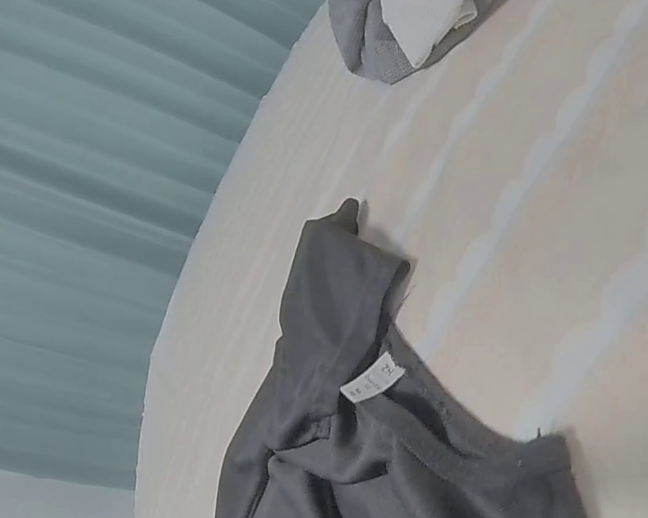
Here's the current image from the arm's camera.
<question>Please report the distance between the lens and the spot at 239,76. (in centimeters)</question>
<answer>about 146.0 cm</answer>
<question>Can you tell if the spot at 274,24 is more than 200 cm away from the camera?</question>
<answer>no</answer>
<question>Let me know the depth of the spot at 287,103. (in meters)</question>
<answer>about 0.810 m</answer>
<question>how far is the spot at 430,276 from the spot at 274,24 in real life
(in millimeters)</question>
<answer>about 1435 mm</answer>
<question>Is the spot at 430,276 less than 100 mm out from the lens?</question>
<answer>no</answer>
